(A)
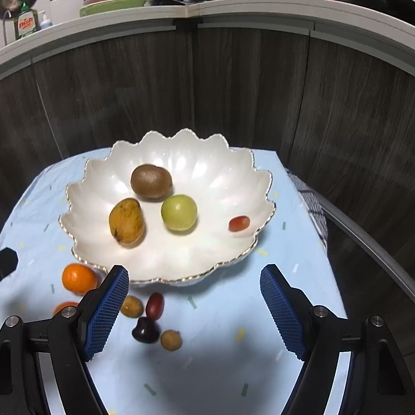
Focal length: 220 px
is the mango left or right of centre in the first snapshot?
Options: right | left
left
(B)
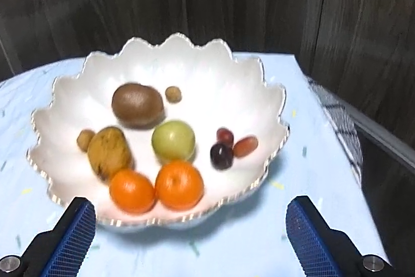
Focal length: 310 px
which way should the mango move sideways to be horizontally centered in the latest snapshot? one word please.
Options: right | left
right
